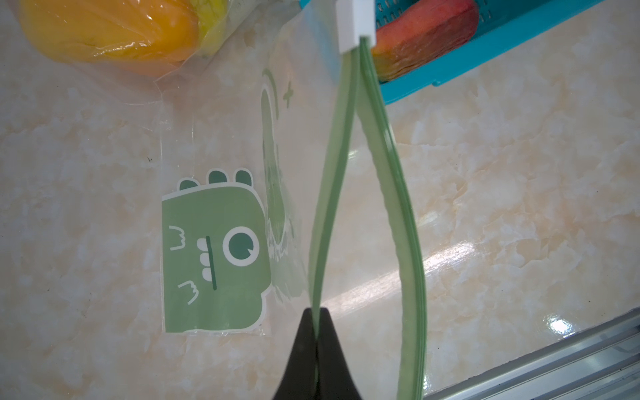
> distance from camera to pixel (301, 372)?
around 6.3 cm
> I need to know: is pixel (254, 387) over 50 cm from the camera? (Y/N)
N
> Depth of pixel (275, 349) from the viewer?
around 26.7 cm
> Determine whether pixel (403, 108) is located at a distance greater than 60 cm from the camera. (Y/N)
N
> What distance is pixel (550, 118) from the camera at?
around 25.8 cm
